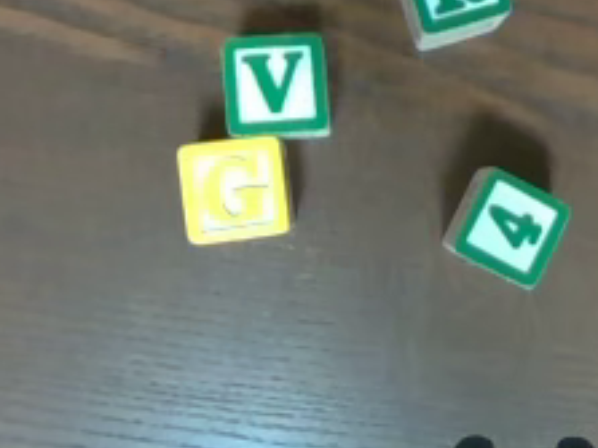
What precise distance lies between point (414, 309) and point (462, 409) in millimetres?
39

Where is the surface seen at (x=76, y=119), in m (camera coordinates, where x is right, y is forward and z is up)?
(-0.070, 0.310, 0.035)

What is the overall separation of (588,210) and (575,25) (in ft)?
0.22

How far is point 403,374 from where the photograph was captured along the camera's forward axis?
1.005 feet

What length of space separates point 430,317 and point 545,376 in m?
0.05

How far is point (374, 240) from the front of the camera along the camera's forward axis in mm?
305

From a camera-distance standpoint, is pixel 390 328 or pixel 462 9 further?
pixel 390 328

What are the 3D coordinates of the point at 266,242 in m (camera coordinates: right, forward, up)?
(-0.009, 0.307, -0.006)

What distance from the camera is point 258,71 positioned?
275 millimetres

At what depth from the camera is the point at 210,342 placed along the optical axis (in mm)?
310

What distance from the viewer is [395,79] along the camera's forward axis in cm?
30.3

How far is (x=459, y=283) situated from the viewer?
30.4cm

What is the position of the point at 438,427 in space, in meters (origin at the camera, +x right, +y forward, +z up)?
(0.049, 0.306, -0.071)

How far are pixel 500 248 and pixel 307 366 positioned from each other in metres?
0.08

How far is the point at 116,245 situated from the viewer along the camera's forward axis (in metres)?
0.31

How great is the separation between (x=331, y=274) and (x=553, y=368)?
86 mm

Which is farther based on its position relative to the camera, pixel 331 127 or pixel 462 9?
pixel 331 127

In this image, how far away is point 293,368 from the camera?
30.8 centimetres

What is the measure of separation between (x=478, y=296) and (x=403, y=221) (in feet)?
0.12

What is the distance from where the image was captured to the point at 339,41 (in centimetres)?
30.3
